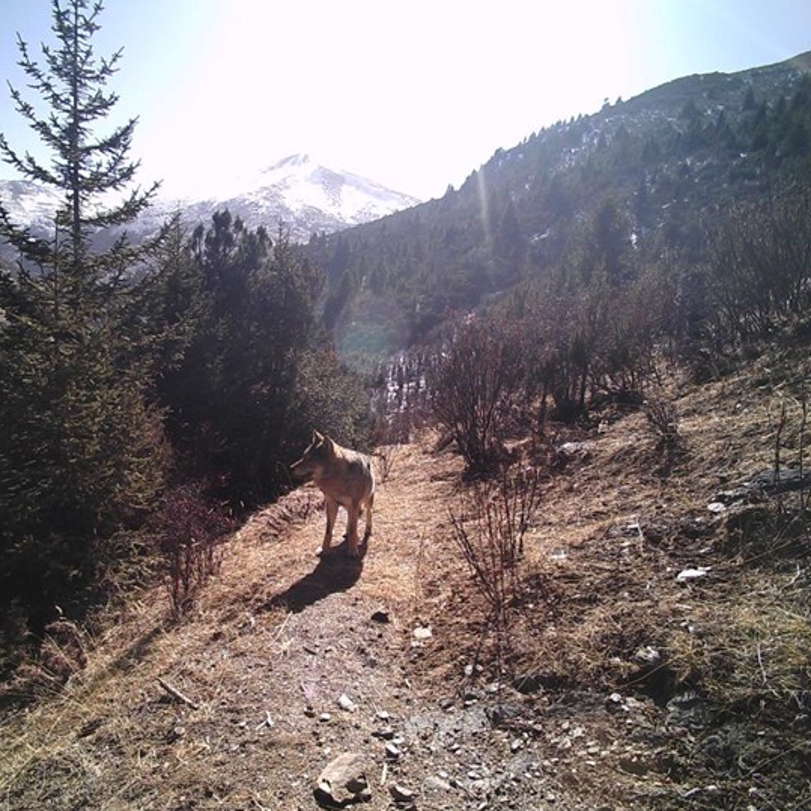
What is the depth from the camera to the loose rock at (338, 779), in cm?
261.0
